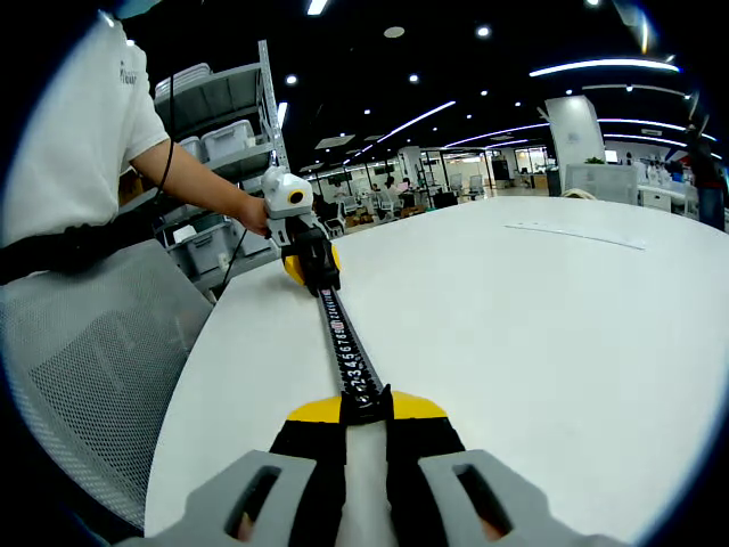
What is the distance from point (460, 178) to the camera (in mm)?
4974

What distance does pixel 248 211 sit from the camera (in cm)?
39.4

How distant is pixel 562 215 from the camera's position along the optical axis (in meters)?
0.42

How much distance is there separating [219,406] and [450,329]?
0.628ft

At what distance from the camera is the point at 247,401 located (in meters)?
0.14

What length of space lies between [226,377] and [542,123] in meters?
6.88

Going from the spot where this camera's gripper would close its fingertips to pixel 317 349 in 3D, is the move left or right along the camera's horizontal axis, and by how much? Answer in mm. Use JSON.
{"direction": "left", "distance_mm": 47}

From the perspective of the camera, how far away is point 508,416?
0.09m

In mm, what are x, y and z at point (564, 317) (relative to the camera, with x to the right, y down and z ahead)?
(154, 27, 141)

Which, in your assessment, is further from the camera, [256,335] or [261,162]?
[261,162]

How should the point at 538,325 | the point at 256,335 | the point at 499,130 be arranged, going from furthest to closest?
the point at 499,130 > the point at 256,335 > the point at 538,325

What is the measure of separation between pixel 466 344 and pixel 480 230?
14.15 inches

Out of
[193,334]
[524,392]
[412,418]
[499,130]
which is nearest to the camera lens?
[412,418]

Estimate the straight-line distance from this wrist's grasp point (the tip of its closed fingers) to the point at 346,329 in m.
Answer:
0.08

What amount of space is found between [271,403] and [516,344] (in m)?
0.17

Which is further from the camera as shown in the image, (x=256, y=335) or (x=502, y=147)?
(x=502, y=147)

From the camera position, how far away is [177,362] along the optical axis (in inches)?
8.95

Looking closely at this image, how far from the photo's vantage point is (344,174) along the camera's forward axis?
5.32 metres

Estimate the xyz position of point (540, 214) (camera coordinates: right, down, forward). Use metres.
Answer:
(0.426, -0.167, 0.467)

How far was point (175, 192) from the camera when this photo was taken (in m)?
0.31

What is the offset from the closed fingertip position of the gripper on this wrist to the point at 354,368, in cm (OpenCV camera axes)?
(-1.2, -0.8, 1.9)

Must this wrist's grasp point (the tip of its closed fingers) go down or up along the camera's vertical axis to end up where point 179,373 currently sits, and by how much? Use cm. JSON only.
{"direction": "down", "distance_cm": 5.3}

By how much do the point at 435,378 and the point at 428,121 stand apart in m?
6.20

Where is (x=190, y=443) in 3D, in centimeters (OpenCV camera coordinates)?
(-12.3, 11.2, 10.3)

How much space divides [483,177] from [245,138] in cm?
569.5

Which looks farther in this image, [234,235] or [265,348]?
[234,235]

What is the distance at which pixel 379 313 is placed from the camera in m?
0.23
